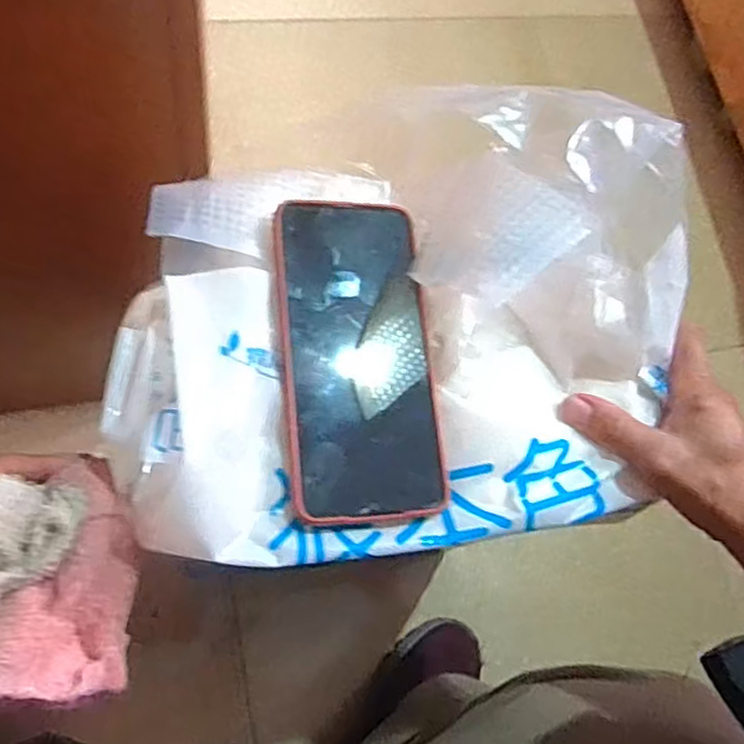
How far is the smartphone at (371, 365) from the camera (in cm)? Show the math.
Opposite edges: (342, 201), (369, 526)
Actual size parallel to the image plane ~ 16.6 cm
Size in the image = sqrt((369 - 342)**2 + (526 - 201)**2) = 326 px
Focal length ~ 700 px
Distance = focal length * actual size / size in the image = 700 * 16.6 / 326 = 35.6 cm
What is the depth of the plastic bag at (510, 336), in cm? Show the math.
Opposite edges: (119, 328), (678, 325)
Actual size parallel to the image plane ~ 26.5 cm
Size in the image = sqrt((678 - 119)**2 + (328 - 325)**2) = 559 px
Distance = focal length * actual size / size in the image = 700 * 26.5 / 559 = 33.2 cm
